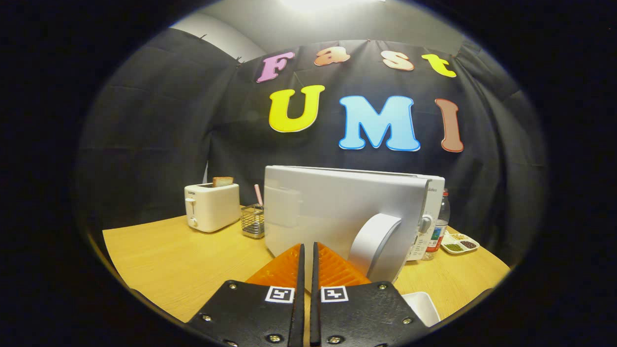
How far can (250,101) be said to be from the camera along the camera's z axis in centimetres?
86.3

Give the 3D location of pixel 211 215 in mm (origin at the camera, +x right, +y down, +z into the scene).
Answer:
(-310, 149, 429)

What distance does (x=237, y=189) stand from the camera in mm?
585

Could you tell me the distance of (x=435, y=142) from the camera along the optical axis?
1.718ft

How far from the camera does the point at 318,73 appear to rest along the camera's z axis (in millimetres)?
743

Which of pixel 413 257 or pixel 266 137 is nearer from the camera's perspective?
pixel 413 257

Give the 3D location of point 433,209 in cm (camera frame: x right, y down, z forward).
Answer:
(25.7, 8.1, 25.0)

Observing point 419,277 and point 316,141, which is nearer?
point 419,277

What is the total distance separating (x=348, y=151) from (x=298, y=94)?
443mm

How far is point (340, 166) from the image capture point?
667 mm

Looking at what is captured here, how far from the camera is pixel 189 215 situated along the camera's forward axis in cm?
41.1

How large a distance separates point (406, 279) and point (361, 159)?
0.525 m

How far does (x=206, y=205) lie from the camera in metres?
0.419

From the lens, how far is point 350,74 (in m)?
0.675

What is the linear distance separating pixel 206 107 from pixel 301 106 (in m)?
0.667

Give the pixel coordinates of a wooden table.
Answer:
(179, 263)

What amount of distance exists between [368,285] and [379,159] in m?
0.617

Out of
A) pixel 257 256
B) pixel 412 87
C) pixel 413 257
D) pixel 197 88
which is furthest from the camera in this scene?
pixel 197 88
